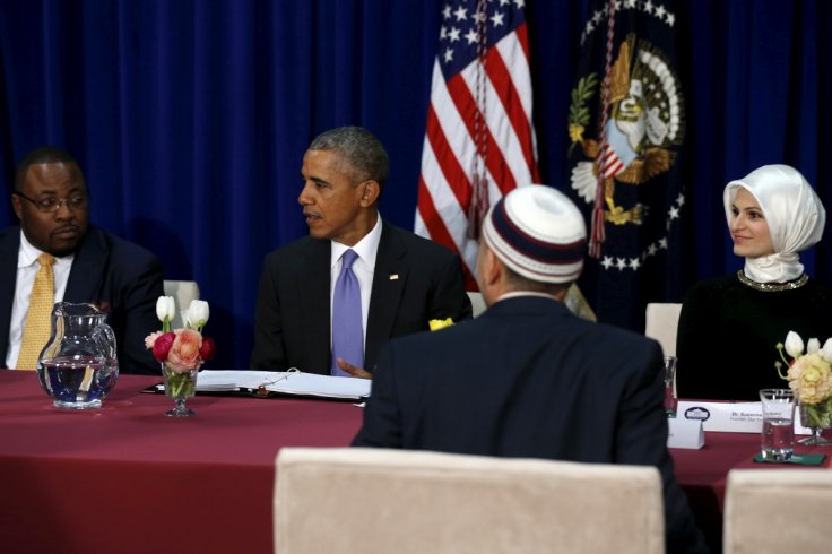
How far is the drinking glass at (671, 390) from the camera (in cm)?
557.7
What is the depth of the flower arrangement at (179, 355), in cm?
557.4
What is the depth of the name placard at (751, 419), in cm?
541.4
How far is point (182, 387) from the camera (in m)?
5.63
